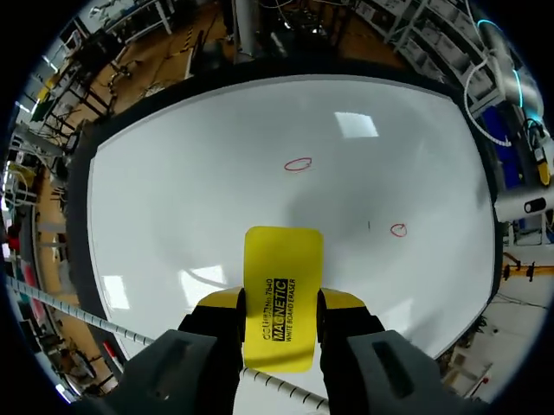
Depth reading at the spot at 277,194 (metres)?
That's 0.207m.
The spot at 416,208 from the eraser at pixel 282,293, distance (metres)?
Roughly 0.233m.
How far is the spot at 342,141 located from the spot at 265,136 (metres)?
Around 0.100m, point to point.
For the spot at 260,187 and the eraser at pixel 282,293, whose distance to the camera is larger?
the spot at 260,187
